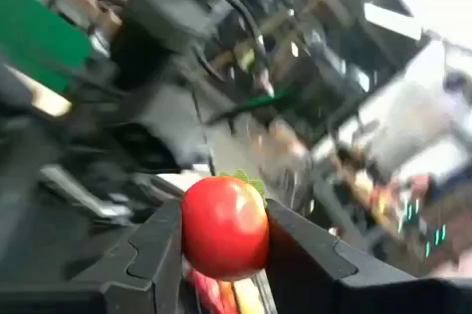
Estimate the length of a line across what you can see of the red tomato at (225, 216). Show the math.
Physical span ≈ 3.0 cm
Edge pixels: (225, 177), (225, 279)
Span in the image = 279 - 177 = 102 px
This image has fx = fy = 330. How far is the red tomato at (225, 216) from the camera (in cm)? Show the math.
Depth = focal length · physical span / span in the image = 330 · 3.0 / 102 = 9.7 cm
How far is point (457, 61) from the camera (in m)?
3.789
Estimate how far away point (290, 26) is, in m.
4.350
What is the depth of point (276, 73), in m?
4.629
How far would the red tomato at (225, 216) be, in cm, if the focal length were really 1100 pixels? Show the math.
Depth = focal length · physical span / span in the image = 1100 · 3.0 / 102 = 32.4 cm
